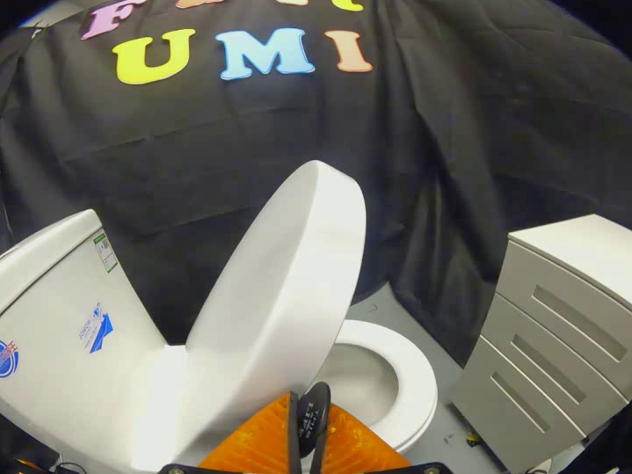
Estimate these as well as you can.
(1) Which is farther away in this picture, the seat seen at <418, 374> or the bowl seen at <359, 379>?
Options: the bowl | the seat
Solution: the bowl
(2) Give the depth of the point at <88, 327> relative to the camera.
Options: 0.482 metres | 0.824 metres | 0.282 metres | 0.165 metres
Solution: 0.282 metres
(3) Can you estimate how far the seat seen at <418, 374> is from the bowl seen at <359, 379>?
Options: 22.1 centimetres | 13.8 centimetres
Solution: 13.8 centimetres
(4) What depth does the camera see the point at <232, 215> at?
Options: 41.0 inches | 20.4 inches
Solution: 41.0 inches
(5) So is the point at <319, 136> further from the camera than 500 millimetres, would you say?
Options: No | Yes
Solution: Yes
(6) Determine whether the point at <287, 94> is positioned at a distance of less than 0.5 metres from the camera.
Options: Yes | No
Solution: No
